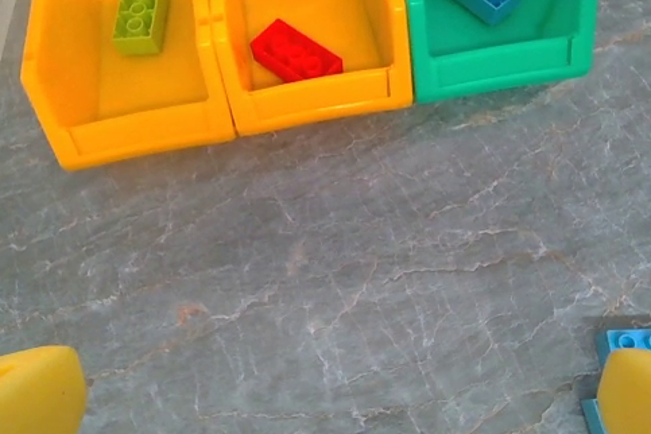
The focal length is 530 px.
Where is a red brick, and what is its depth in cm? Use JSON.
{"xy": [295, 51], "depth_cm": 38.8}
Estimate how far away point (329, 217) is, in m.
0.356
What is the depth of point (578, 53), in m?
0.348
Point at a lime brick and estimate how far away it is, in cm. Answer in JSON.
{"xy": [142, 15], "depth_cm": 40.9}
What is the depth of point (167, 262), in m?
0.351
